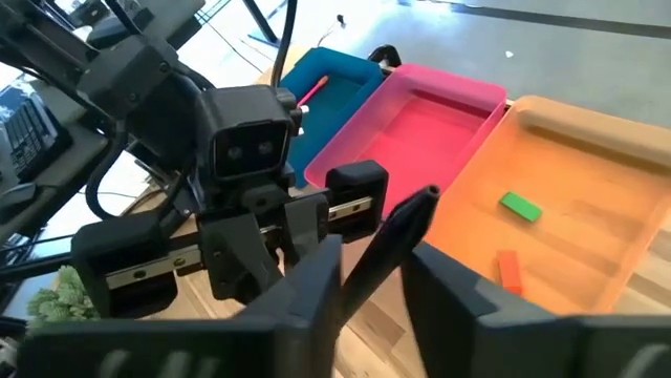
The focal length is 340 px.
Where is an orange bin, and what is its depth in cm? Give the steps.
Pixel: (587, 210)
Opposite edges: (517, 269), (606, 115)
Size in the image = √((606 - 517)² + (269 - 115)²) = 178 px
Physical size ≈ 20.6 cm
Distance from the camera = focal length × physical size / size in the image = 340 × 20.6 / 178 = 39.3 cm
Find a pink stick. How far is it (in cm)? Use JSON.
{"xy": [314, 90], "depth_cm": 70.8}
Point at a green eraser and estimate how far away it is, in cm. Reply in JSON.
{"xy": [520, 207], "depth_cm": 42.0}
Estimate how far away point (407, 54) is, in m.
2.09
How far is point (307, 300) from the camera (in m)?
0.06
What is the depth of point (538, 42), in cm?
174.4
